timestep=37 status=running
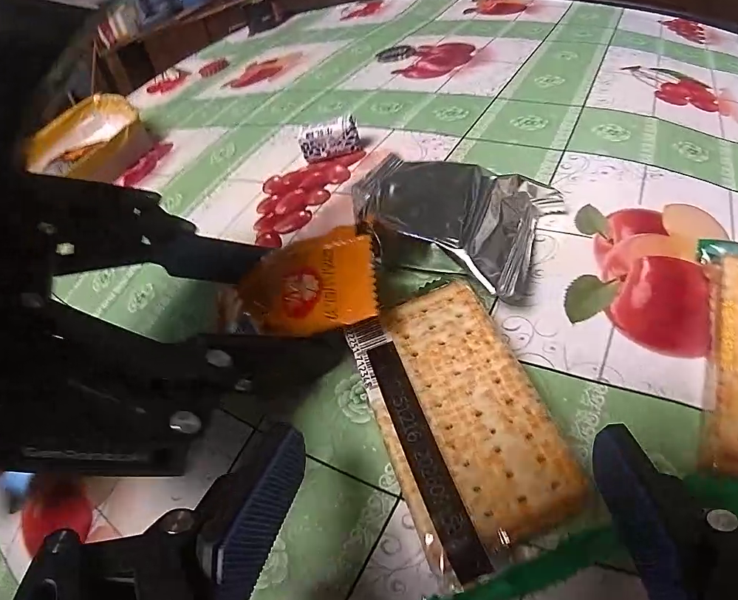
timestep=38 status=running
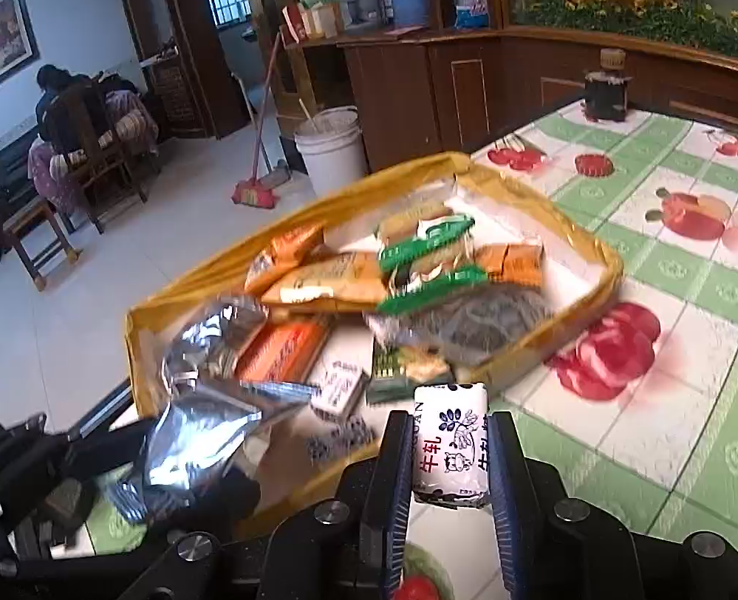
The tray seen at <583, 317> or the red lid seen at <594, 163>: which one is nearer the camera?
The tray.
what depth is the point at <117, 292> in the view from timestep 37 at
242 mm.
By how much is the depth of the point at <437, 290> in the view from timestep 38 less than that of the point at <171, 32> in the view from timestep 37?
1148 mm.
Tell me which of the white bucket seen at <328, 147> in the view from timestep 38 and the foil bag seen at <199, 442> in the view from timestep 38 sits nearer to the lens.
The foil bag.
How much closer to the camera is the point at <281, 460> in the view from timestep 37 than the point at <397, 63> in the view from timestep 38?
1302 mm.
